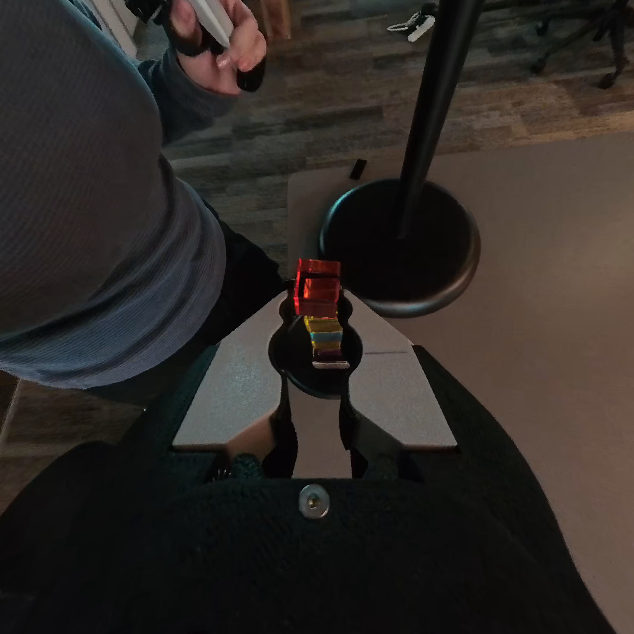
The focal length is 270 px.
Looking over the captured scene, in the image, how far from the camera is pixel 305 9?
2203 mm

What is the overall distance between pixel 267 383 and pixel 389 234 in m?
0.369

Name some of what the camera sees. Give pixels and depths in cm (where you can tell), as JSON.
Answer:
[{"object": "black pole", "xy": [432, 113], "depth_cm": 22.7}, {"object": "red acrylic cube", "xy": [317, 291]}, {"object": "table", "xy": [514, 308], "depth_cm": 37.2}]

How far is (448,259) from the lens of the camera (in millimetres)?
375

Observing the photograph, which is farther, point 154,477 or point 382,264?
point 382,264

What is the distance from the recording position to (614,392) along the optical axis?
325 millimetres

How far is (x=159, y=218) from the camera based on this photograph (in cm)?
30.7

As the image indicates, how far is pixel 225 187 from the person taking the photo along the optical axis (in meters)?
1.641

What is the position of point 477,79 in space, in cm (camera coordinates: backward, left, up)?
(-171.6, -103.9, 153.5)

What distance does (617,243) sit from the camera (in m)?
0.388

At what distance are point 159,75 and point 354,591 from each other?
0.445 meters

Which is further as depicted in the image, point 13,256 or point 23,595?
point 23,595

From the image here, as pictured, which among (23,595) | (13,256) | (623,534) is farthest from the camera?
(23,595)

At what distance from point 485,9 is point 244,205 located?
91.55 inches

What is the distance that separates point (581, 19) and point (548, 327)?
287.4cm

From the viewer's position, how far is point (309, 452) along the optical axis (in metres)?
0.339

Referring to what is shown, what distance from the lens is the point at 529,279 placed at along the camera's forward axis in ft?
1.260

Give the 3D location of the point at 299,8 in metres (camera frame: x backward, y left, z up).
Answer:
(-2.220, 0.145, 2.575)
